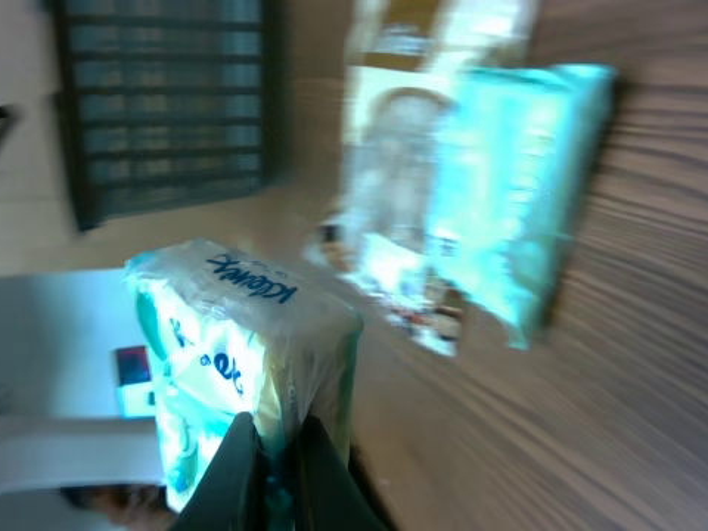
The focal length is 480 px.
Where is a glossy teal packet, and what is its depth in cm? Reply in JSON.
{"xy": [524, 123], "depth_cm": 19.0}
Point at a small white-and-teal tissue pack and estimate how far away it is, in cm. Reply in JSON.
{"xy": [252, 337], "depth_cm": 9.2}
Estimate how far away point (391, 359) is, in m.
0.39
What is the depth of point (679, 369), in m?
0.17
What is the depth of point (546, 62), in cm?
21.6
